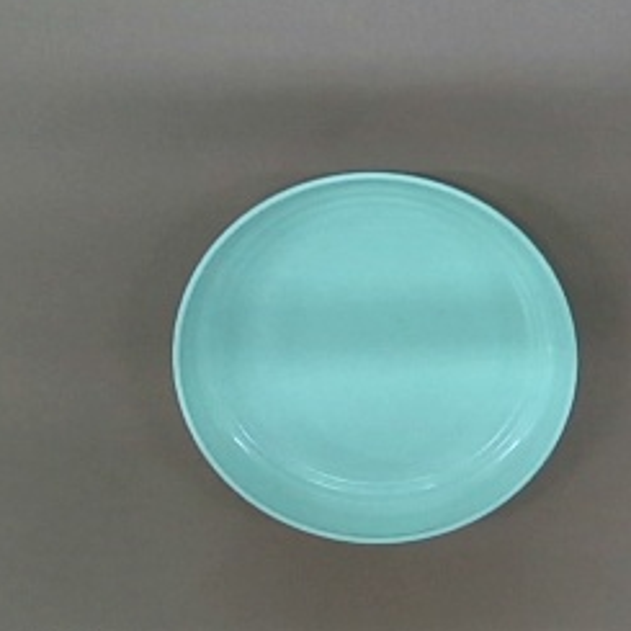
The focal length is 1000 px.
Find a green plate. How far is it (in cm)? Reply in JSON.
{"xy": [374, 351], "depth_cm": 50.7}
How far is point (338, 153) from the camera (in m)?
0.480
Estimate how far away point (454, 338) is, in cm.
50.5
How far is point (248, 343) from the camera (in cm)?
50.1
